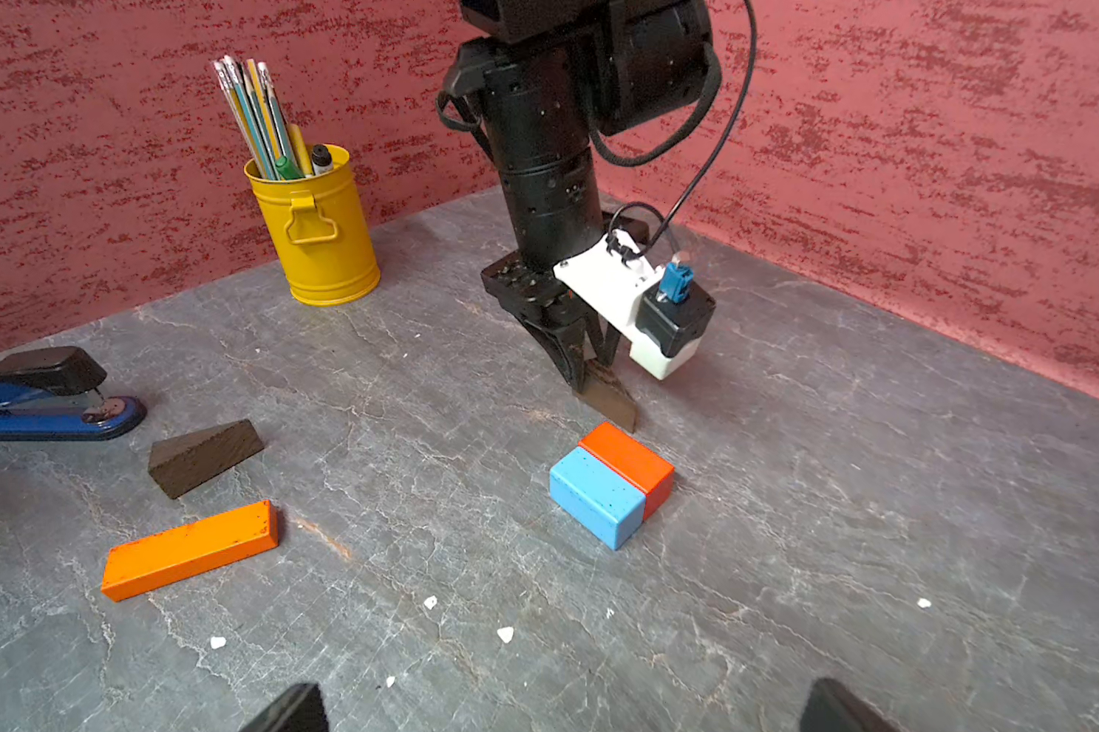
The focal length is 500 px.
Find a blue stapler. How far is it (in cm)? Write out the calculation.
Pixel: (29, 395)
Endpoints: (20, 352), (20, 439)
Apparent size = 439 − 352 = 87 px
Real size ≈ 6.5 cm
Distance = focal length × real size / apparent size = 500 × 6.5 / 87 = 37.4 cm
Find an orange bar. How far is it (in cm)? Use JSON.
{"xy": [182, 552], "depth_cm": 29.7}
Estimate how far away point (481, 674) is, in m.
0.26
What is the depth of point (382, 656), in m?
0.27
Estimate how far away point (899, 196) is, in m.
0.47
